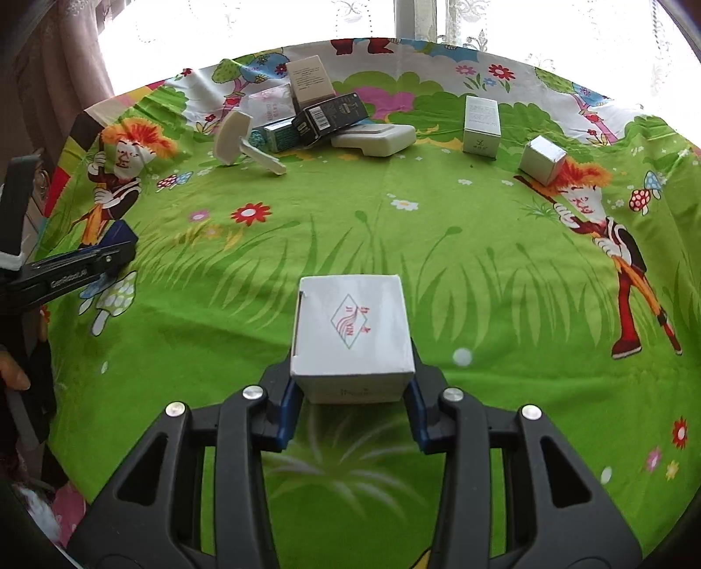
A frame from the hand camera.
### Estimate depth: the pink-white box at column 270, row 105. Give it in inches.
12.2 inches

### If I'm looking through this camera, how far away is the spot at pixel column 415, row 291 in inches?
6.0 inches

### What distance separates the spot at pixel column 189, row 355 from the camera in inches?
5.1 inches

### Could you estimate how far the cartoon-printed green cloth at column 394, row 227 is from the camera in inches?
7.4 inches

